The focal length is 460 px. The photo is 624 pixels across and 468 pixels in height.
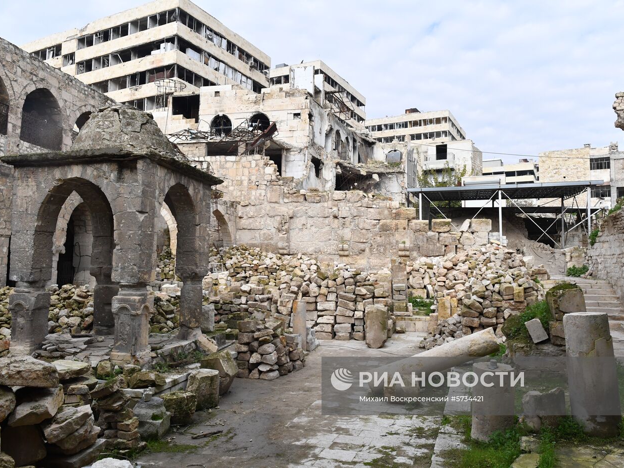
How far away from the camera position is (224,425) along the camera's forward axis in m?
6.02

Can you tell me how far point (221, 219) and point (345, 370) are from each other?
35.8 feet

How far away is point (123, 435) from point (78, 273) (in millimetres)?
13735

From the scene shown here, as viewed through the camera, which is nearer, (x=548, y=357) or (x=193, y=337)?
(x=548, y=357)

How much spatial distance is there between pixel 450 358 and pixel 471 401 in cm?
199

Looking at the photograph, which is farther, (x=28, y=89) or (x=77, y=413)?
(x=28, y=89)

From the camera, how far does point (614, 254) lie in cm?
1439

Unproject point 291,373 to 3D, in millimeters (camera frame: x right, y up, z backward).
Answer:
(-402, -2714, -8885)

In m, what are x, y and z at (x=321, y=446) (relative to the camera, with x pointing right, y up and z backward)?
(0.11, -2.46, -5.30)

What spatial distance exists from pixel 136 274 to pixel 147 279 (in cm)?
22

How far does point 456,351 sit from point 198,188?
5372 mm

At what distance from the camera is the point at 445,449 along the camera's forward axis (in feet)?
16.1

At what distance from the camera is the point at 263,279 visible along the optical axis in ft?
50.5

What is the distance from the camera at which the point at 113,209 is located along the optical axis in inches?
273

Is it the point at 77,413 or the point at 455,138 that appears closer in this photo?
the point at 77,413

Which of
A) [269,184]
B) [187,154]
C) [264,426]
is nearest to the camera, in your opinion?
[264,426]

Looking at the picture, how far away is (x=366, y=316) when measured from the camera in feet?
38.1

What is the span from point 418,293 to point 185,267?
29.8ft

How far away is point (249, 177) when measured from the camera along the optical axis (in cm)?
1959

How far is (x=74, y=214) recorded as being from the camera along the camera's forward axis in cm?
1713

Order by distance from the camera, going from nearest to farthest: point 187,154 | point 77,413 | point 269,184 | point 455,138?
point 77,413 < point 269,184 < point 187,154 < point 455,138

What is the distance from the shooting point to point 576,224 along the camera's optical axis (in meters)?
24.2

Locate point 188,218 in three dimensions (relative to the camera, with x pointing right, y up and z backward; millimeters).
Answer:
(-2290, 288, -8534)
